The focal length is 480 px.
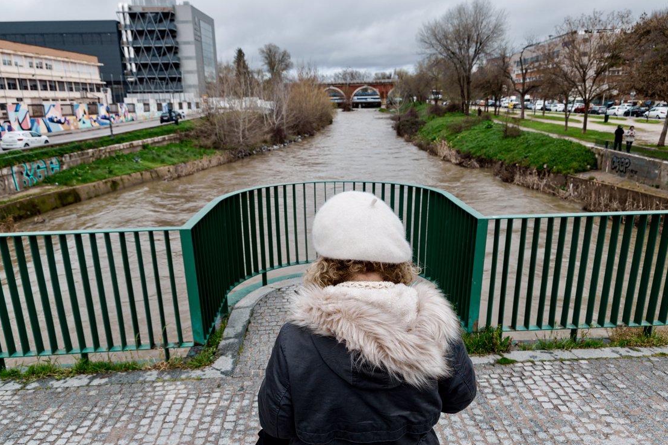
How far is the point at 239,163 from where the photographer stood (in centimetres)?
3092

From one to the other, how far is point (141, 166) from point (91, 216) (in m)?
7.77

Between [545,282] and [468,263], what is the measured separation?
78 cm

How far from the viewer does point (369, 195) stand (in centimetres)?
170

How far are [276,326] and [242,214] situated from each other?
4.17 feet

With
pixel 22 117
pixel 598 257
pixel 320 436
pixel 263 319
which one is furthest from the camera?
pixel 22 117

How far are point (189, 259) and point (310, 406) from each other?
251 centimetres

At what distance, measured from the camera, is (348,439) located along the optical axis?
153 cm

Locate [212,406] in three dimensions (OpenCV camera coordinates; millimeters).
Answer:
(-864, 1303, 3396)

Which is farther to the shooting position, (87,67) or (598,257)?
(87,67)

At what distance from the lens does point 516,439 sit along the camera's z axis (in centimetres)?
300

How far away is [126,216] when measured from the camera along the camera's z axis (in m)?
18.0

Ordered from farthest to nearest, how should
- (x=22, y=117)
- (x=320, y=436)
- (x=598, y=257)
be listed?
(x=22, y=117), (x=598, y=257), (x=320, y=436)

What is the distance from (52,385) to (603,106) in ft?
199

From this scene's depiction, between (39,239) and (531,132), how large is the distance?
24631mm

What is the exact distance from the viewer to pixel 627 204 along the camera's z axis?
50.9ft

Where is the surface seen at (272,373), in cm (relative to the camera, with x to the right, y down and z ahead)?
(-20, 50, 158)

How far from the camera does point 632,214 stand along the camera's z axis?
395cm

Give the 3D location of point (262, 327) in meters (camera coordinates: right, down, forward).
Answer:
(-0.70, 1.02, 4.66)

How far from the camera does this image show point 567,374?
3722 mm

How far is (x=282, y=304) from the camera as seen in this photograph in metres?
5.17

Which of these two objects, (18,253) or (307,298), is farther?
(18,253)
